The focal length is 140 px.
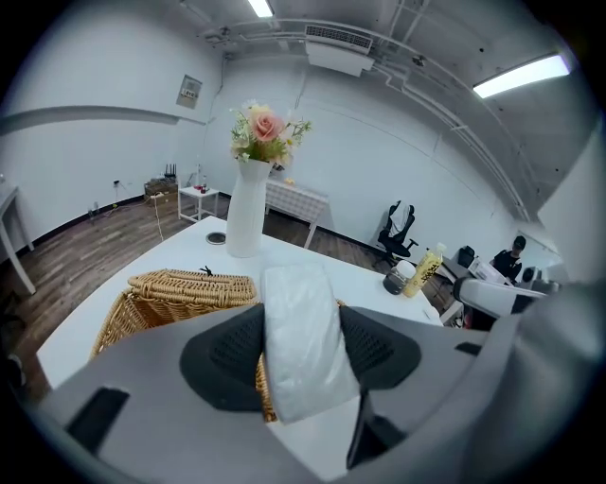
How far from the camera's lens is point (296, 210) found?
156.1 centimetres

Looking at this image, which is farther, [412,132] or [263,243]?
[412,132]

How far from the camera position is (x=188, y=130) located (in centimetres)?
181.9

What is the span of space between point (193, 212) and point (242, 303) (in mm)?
2388

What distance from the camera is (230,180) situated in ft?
8.242

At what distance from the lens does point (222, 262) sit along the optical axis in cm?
31.5

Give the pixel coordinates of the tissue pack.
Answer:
[298, 333]

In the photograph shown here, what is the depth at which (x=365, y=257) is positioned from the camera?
2246mm

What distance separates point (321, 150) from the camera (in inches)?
83.96

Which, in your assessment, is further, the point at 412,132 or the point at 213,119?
the point at 213,119

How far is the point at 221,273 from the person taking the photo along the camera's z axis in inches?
11.24

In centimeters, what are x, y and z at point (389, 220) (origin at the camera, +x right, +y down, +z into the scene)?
(144.3, -30.2, 217.2)

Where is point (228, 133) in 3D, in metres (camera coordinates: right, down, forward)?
(-1.403, -1.984, 2.157)

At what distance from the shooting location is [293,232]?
2266 millimetres

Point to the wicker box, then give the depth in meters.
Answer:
[175,289], 0.137 meters

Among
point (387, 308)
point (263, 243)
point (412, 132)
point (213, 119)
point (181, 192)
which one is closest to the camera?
point (387, 308)

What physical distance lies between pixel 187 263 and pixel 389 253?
2.645 meters

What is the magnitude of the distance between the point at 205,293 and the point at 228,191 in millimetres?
2994

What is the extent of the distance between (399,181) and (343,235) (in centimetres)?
140.4
